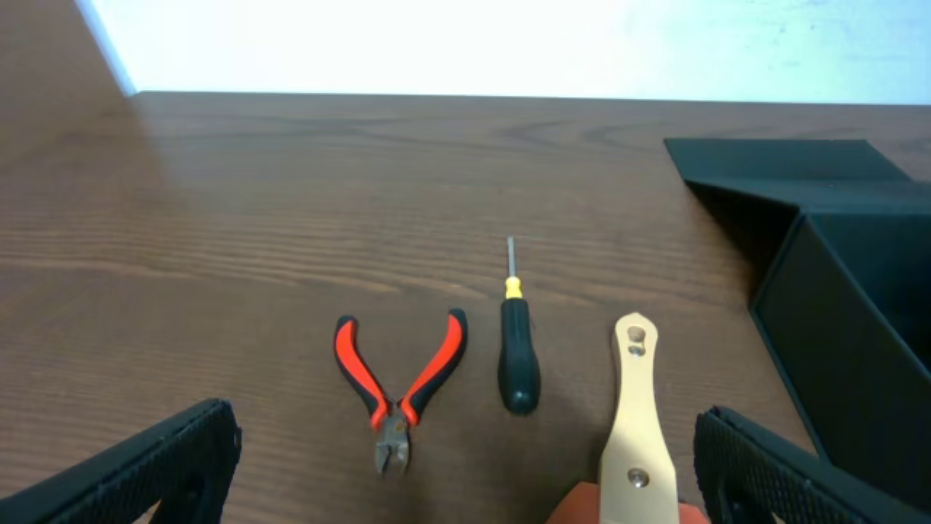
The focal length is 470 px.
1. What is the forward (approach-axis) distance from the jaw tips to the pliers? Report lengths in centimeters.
12.3 centimeters
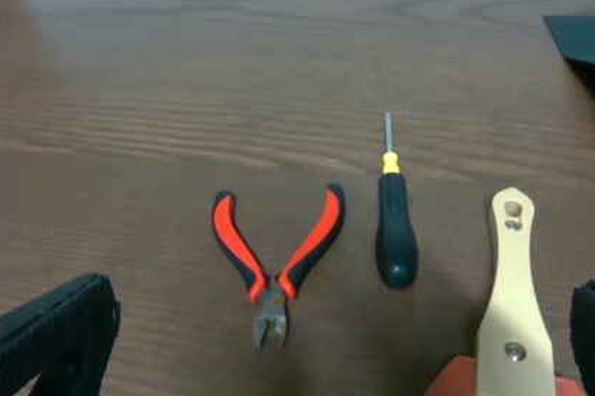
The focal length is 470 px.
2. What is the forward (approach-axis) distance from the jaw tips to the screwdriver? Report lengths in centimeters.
14.1 centimeters
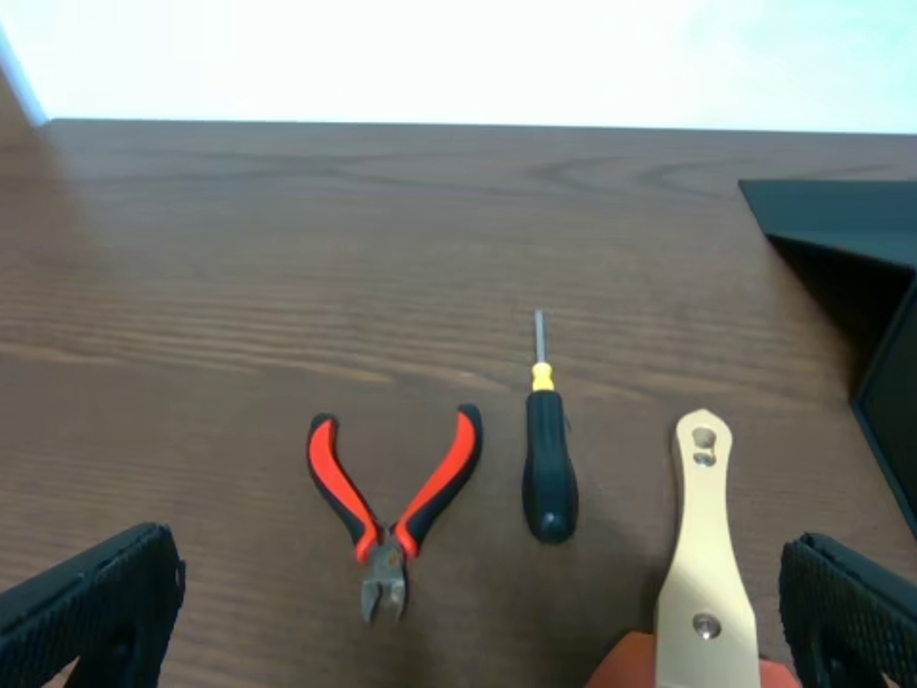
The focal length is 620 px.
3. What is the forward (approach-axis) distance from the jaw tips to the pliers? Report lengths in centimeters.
12.3 centimeters
